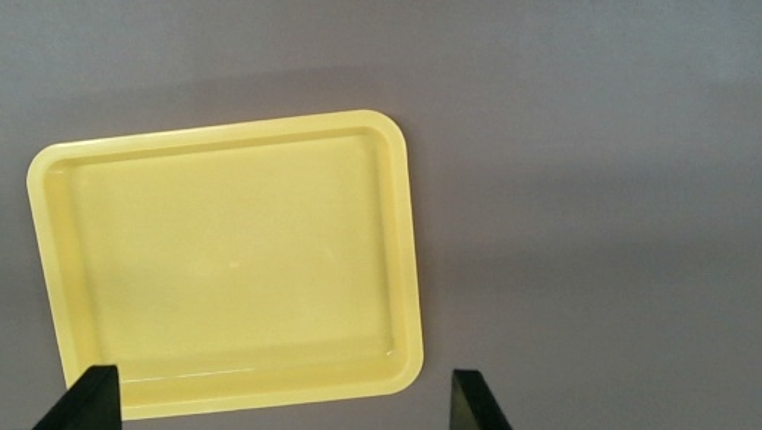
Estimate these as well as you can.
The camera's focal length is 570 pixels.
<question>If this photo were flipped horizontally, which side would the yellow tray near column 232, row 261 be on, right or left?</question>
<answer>right</answer>
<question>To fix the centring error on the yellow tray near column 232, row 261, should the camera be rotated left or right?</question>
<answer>left</answer>
